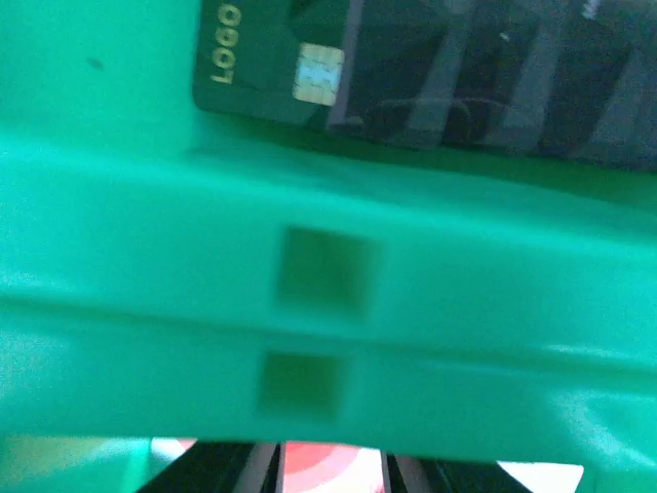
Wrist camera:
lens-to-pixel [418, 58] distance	82mm
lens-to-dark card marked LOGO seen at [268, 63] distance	85mm
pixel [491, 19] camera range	81mm
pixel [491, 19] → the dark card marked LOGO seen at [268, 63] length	47mm
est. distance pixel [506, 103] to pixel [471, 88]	8mm
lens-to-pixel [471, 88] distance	84mm
